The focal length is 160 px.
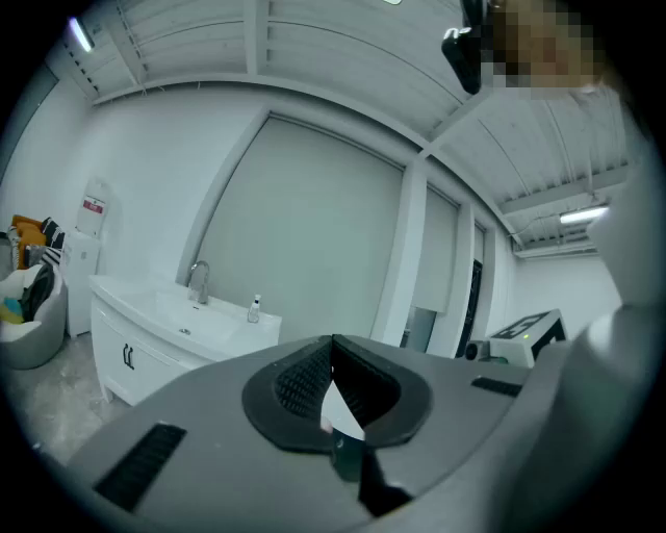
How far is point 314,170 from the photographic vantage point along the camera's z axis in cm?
125.2

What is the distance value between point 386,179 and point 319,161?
2.310 feet

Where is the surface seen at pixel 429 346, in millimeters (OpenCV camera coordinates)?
(1255, 1056, 1677)

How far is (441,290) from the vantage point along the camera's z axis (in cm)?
159.3

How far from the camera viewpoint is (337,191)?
4.253 feet

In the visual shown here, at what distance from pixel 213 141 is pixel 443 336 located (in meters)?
3.024

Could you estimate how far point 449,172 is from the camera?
1547mm

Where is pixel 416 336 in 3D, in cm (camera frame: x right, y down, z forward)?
(105.6, 90.2, 169.0)

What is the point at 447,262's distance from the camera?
1654mm

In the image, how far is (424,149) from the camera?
1315mm

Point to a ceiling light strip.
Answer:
[584,214]

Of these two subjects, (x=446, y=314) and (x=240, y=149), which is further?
(x=446, y=314)

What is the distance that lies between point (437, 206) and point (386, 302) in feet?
4.670

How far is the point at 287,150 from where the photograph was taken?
47.06 inches

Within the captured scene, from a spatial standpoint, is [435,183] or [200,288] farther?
[435,183]

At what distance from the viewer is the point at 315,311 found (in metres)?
1.176

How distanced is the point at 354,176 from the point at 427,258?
1150mm
